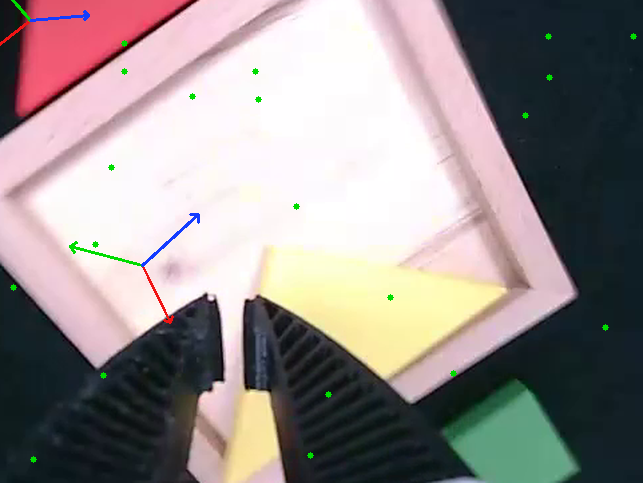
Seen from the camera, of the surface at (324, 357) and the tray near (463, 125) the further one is the tray near (463, 125).
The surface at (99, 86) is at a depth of 14.1 centimeters.
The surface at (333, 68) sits 15.8 centimeters from the camera.
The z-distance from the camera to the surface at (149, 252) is 16.0 centimeters.
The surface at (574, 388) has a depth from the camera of 21.3 centimeters.
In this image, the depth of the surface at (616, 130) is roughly 18.8 centimeters.
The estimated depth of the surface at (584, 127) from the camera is 18.5 centimeters.
